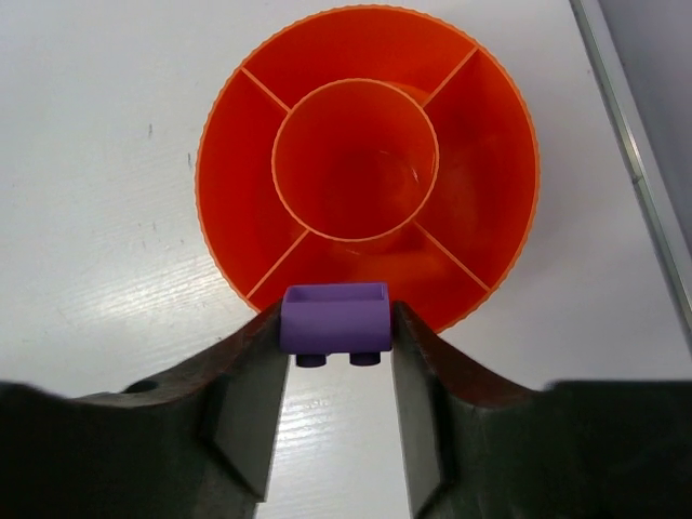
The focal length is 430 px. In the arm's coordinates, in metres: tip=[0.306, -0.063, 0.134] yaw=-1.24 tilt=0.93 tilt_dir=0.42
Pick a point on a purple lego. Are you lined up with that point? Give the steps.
Purple lego: pixel (328, 319)
Spot straight below the gripper: (339, 310)
Offset right in the image ≈ 0.002 m
Offset up in the image ≈ -0.001 m
Image right, in the arm's axes = (cos(yaw), sin(yaw)) = (cos(-1.24), sin(-1.24)) = (0.325, -0.946)
Image up, in the arm's axes = (-sin(yaw), cos(yaw)) = (0.946, 0.325)
Move = offset right × image right + offset up × image up = 0.002 × (0.325, -0.946) + (-0.001) × (0.946, 0.325) = (0.000, -0.002) m
Goal = tip + move = (0.306, -0.063) + (0.000, -0.002) = (0.306, -0.065) m
Length of the move = √(0.000² + (-0.002)²) = 0.002 m
Lined up (within 0.02 m)? 0.002 < 0.02, so yes
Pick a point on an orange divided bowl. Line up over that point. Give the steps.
Orange divided bowl: pixel (369, 148)
Spot straight below the gripper: (339, 310)
Offset right in the image ≈ 0.001 m
Offset up in the image ≈ 0.087 m
Image right, in the arm's axes = (cos(yaw), sin(yaw)) = (cos(-1.24), sin(-1.24)) = (0.325, -0.946)
Image up, in the arm's axes = (-sin(yaw), cos(yaw)) = (0.946, 0.325)
Move = offset right × image right + offset up × image up = 0.001 × (0.325, -0.946) + 0.087 × (0.946, 0.325) = (0.083, 0.027) m
Goal = tip + move = (0.306, -0.063) + (0.083, 0.027) = (0.389, -0.036) m
Length of the move = √(0.083² + 0.027²) = 0.087 m
Lined up before the move (within 0.02 m)? 0.087 ≥ 0.02, so no
